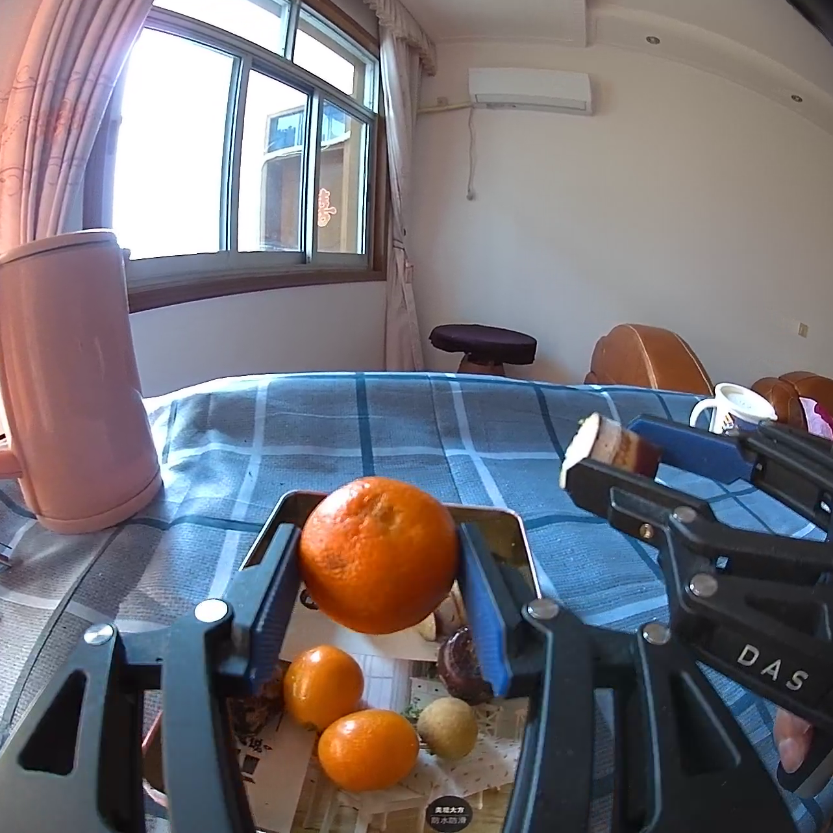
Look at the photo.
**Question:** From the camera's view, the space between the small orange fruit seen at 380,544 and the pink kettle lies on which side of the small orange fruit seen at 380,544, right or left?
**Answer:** left

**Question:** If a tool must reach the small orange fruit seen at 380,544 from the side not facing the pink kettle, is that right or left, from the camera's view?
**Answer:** right

